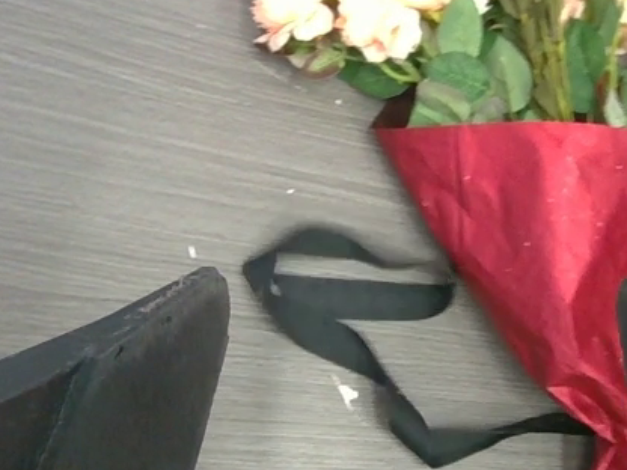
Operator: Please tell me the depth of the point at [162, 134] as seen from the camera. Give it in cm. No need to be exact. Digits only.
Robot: 40
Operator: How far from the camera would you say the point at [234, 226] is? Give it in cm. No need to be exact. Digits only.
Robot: 40
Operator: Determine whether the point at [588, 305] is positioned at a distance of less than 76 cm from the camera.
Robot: Yes
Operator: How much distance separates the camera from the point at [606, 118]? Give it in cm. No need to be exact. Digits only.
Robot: 44
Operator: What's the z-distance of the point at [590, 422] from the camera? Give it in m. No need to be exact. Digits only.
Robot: 0.37
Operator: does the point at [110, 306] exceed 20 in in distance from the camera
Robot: No
